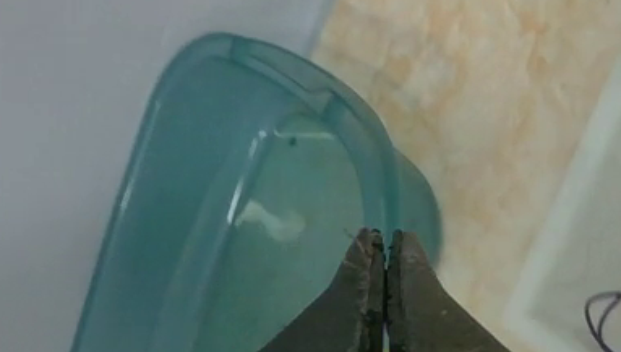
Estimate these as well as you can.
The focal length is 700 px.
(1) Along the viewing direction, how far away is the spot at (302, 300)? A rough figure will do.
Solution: 491 mm.
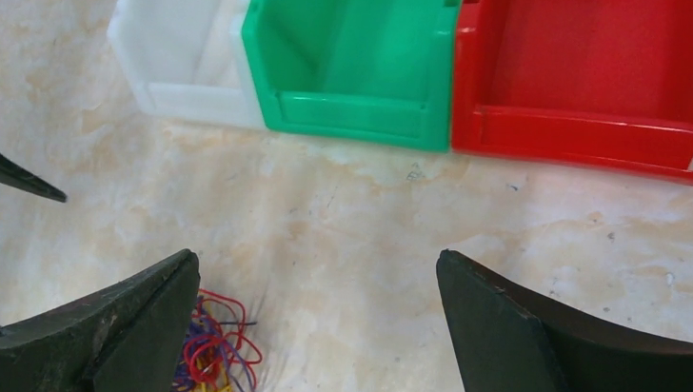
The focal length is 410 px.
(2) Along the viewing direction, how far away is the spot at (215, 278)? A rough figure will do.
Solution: 299 mm.
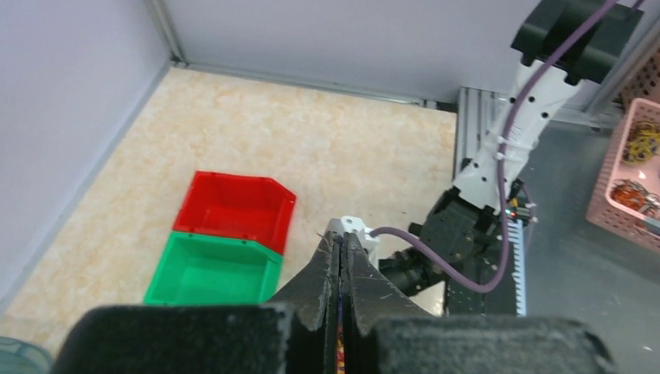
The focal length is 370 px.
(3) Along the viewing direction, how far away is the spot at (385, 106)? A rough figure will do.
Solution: 860 mm.
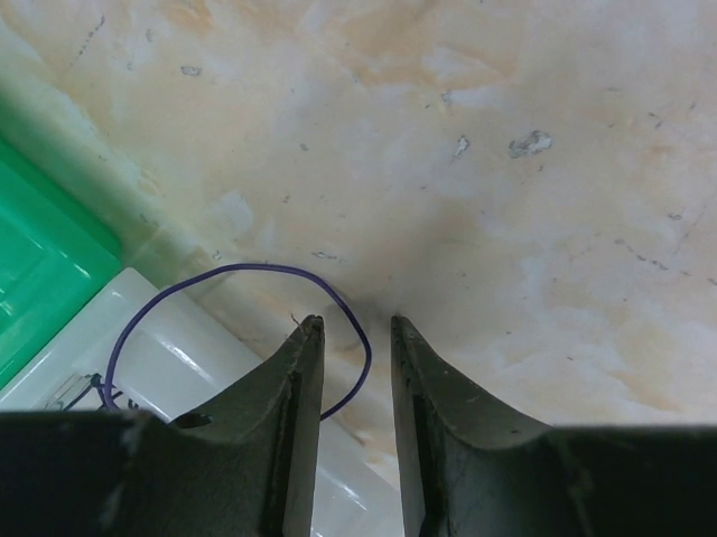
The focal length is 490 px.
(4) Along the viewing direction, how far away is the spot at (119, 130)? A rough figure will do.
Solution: 143 mm.
